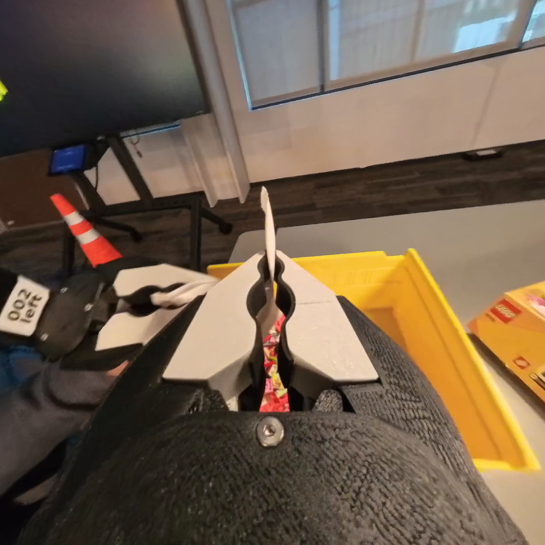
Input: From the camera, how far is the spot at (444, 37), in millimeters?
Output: 1867 millimeters
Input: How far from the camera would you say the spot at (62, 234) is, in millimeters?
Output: 2763 millimeters
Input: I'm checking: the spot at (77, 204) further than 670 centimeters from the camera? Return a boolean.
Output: False
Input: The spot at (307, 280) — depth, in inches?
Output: 4.2 inches
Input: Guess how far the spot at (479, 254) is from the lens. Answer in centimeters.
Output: 38.9 centimeters
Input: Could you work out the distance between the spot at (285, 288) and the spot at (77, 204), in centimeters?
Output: 397.6 centimeters
